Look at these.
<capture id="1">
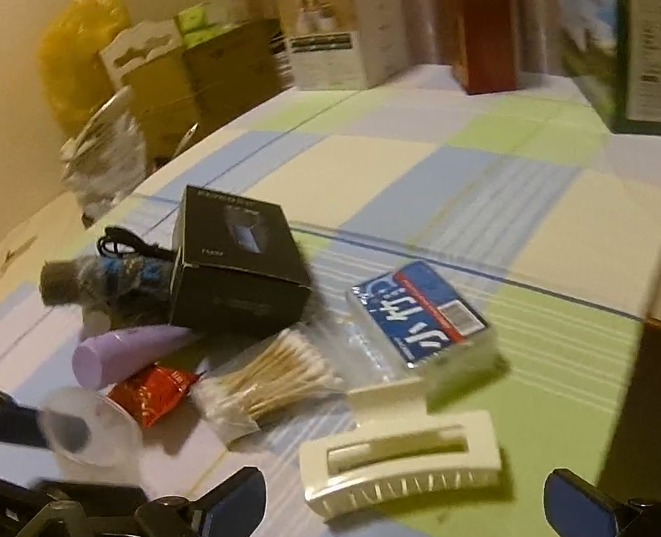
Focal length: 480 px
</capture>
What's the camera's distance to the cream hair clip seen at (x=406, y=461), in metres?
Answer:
In this image, the depth of the cream hair clip seen at (x=406, y=461) is roughly 0.189 m.
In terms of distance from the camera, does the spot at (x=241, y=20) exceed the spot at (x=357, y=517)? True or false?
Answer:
true
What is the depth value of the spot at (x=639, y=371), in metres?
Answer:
From the lens, the spot at (x=639, y=371) is about 0.114 m away.
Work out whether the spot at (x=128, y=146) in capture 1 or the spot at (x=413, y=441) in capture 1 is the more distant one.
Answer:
Measured from the camera, the farther of the spot at (x=128, y=146) in capture 1 and the spot at (x=413, y=441) in capture 1 is the spot at (x=128, y=146) in capture 1.
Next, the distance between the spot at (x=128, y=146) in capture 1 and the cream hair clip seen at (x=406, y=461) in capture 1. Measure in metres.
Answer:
Between the spot at (x=128, y=146) in capture 1 and the cream hair clip seen at (x=406, y=461) in capture 1, the distance is 1.265 m.
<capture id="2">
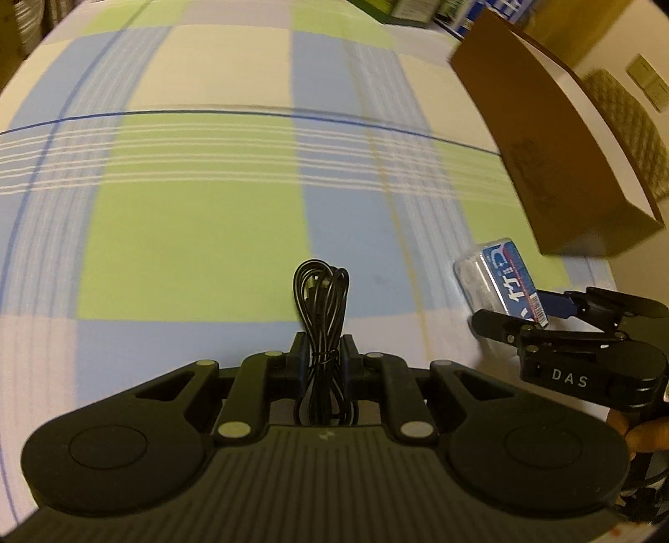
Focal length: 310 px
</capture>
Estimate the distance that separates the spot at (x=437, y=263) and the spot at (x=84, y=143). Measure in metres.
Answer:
The 3D distance between the spot at (x=437, y=263) and the spot at (x=84, y=143) comes to 0.296 m.
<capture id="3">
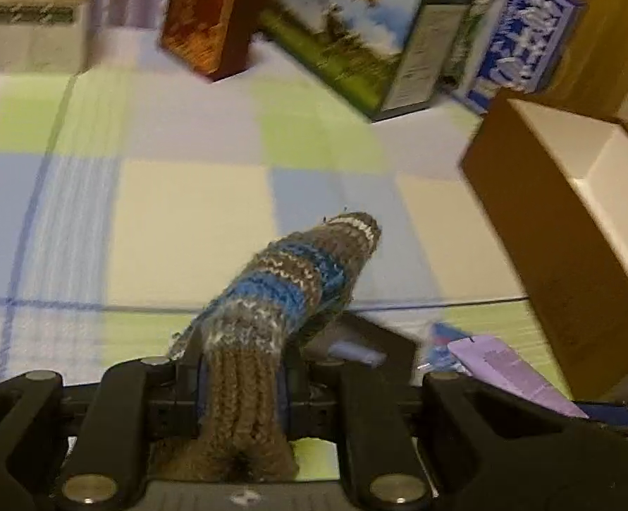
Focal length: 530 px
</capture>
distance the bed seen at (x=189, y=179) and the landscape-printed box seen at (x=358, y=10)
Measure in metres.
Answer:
A straight line from the bed seen at (x=189, y=179) to the landscape-printed box seen at (x=358, y=10) would be 0.302 m long.
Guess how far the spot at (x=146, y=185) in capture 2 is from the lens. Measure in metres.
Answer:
The spot at (x=146, y=185) in capture 2 sits 0.182 m from the camera.
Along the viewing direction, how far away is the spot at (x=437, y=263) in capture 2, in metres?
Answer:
Seen from the camera, the spot at (x=437, y=263) in capture 2 lies at a depth of 0.224 m.
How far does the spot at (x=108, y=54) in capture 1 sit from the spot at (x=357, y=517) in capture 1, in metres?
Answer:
The distance separating the spot at (x=357, y=517) in capture 1 and the spot at (x=108, y=54) in capture 1 is roughly 1.615 m.
